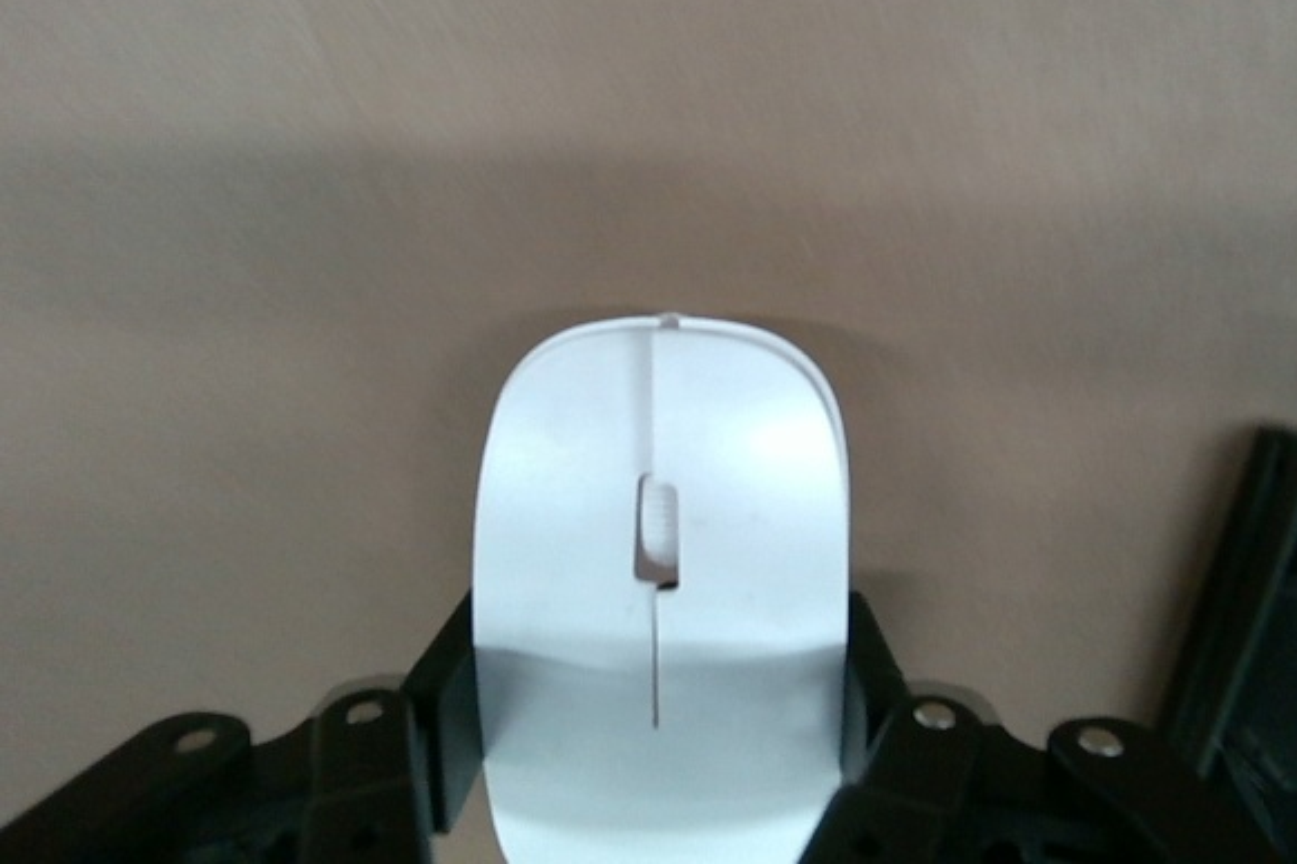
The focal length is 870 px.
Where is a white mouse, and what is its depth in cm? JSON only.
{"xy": [661, 568], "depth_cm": 12.5}
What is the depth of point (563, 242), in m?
0.146
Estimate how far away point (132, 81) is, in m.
0.144
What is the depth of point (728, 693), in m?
0.126
